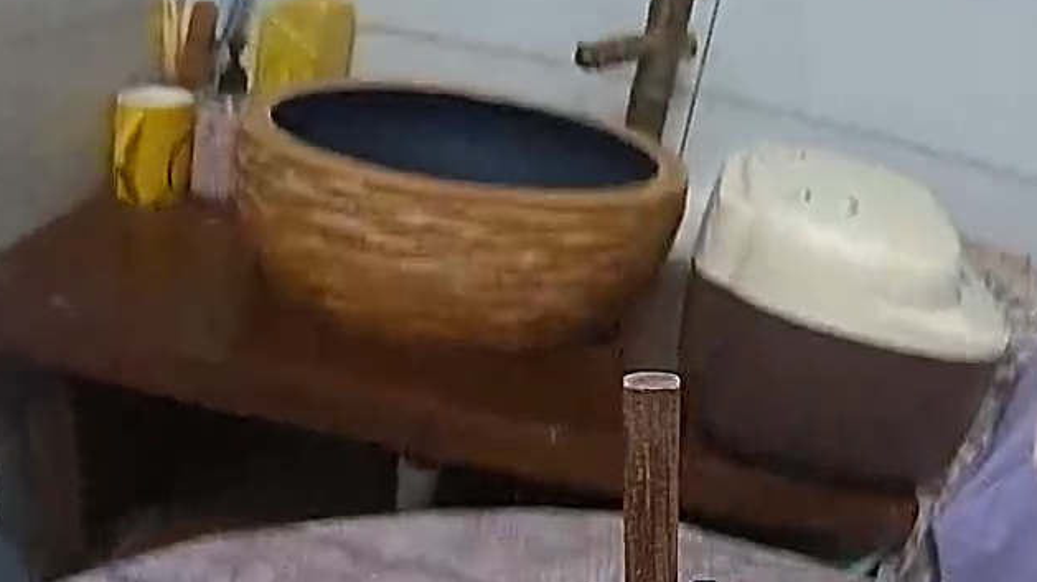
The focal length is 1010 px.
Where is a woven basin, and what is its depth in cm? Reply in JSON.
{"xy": [424, 213], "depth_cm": 66.7}
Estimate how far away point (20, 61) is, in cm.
72.3
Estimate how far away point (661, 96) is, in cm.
98.1
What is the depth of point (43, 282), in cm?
72.0
